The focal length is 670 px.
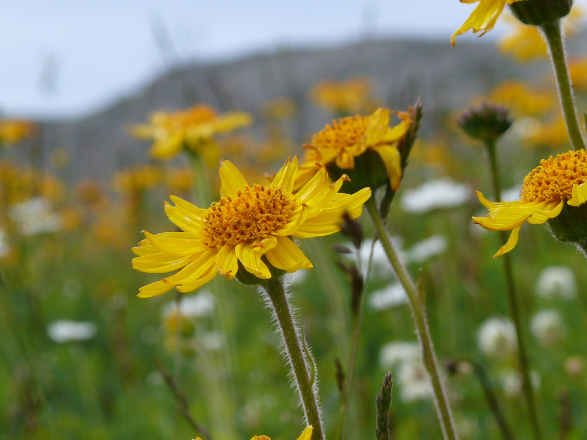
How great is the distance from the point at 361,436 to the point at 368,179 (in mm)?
1700

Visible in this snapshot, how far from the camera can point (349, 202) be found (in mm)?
1075

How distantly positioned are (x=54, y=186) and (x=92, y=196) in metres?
1.57

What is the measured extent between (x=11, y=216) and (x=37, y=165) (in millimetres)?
908

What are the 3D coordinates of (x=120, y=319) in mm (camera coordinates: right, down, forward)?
(-978, 565, 3767)

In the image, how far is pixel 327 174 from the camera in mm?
1205

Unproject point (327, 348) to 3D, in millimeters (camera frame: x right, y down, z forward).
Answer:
(202, 771, 4064)

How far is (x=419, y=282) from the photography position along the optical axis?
111 cm

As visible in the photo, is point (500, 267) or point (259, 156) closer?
point (500, 267)

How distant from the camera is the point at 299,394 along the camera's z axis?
3.37 ft

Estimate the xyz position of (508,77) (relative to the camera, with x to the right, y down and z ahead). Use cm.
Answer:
(707, -469, 2270)

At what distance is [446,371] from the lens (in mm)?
2000

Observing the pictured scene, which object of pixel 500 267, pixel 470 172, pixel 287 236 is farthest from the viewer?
pixel 470 172

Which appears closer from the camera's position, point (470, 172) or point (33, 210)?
point (33, 210)

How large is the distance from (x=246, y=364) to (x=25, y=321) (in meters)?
2.15

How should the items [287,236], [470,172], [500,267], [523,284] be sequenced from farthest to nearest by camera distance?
[470,172] > [500,267] > [523,284] > [287,236]

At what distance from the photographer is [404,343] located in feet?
11.4

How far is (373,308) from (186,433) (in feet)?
4.55

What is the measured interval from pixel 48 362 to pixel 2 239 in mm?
1270

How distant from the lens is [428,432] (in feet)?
10.3

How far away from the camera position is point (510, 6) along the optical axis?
4.04ft

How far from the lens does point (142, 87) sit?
5.02 metres

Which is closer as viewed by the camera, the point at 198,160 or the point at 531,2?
the point at 531,2
